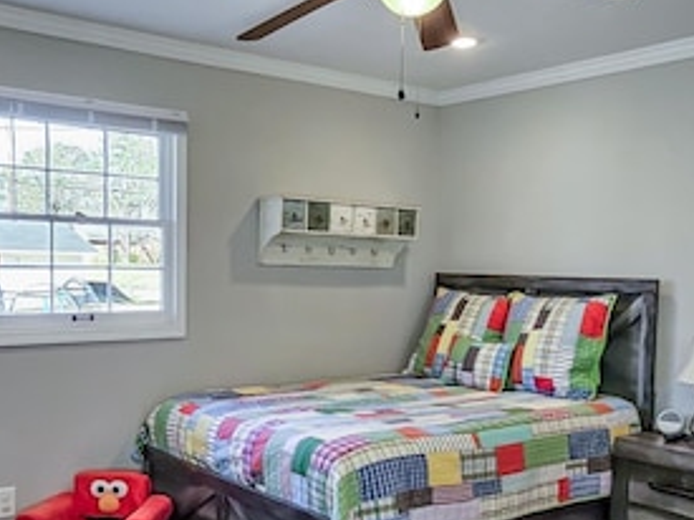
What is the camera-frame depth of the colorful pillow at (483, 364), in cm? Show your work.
Edges: (453, 368), (510, 368)
Real span across the line of sight ≈ 29.1 cm
Span in pixels = 510 - 453 = 57 px
Focal length ≈ 830 px
Depth = focal length * real span / span in pixels = 830 * 29.1 / 57 = 423.7 cm
